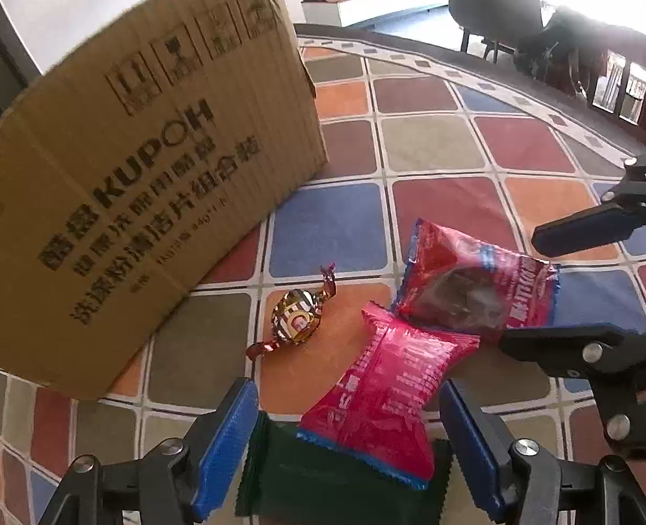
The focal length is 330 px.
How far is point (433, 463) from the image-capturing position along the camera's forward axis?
0.10m

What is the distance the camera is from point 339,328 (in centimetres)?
16.0

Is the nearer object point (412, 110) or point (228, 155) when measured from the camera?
point (228, 155)

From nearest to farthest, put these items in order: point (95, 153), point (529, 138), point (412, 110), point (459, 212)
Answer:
point (95, 153)
point (459, 212)
point (529, 138)
point (412, 110)

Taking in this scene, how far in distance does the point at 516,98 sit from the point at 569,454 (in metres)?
0.28

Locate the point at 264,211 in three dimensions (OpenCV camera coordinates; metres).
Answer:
(-0.036, -0.032, 0.198)

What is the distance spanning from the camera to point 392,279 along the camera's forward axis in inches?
6.61

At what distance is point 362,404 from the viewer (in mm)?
112

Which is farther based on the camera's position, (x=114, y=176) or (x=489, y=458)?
(x=114, y=176)

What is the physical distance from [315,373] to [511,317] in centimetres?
9.5

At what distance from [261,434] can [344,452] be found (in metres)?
0.04

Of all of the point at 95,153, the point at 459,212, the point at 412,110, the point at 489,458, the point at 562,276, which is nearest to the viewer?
the point at 489,458

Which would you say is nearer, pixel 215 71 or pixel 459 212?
pixel 215 71

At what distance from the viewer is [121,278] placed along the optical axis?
143 millimetres

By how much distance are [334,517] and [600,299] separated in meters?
0.18

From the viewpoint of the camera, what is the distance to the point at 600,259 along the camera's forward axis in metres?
0.14

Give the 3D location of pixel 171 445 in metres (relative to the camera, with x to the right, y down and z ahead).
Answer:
(-0.041, 0.046, 0.069)

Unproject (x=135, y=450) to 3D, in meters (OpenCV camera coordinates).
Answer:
(-0.113, 0.105, 0.146)

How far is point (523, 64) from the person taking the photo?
0.44 meters

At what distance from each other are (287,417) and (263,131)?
5.69 inches

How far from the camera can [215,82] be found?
0.415ft

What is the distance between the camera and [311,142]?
0.637 feet

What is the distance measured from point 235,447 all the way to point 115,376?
13.2 centimetres
